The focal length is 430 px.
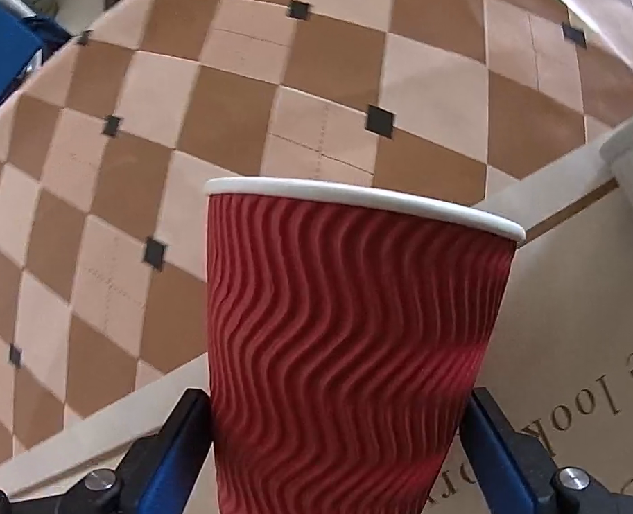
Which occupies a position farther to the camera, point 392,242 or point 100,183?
point 100,183

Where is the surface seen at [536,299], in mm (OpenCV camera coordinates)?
(92, 17, 161)

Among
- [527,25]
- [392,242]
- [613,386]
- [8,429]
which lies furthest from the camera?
[8,429]

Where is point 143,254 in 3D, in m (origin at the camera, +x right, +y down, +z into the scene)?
(-0.086, -0.002, 0.199)

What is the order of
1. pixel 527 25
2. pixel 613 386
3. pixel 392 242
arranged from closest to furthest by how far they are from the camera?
pixel 392 242
pixel 613 386
pixel 527 25

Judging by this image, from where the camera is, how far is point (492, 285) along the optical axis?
0.295 feet

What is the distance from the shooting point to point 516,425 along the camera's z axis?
0.154 m

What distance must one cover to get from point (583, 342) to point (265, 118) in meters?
0.178

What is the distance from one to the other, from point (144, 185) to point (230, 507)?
161 mm

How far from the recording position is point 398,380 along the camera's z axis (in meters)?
0.085

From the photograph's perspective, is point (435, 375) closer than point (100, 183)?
Yes

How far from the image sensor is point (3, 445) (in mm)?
203

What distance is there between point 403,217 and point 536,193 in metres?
0.122

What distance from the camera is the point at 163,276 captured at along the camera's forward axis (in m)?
0.195

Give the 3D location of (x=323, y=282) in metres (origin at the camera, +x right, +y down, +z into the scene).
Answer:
(0.001, 0.005, 0.082)

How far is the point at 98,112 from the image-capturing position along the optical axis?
22.1 cm

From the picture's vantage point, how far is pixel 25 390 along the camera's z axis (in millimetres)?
204

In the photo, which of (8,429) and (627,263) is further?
(8,429)

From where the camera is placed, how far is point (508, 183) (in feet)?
0.561

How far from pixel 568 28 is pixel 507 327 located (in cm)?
16.6

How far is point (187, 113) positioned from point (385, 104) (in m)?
0.101

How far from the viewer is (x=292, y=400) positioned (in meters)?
0.087
